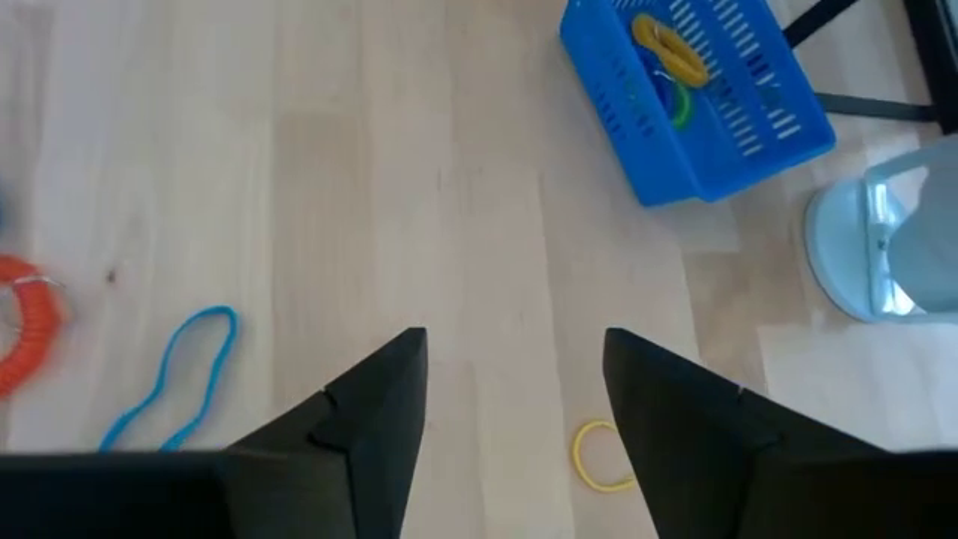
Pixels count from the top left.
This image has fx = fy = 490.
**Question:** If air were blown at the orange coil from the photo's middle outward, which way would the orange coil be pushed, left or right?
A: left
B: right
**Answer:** A: left

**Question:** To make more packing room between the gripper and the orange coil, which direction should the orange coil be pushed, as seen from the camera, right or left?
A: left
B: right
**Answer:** A: left

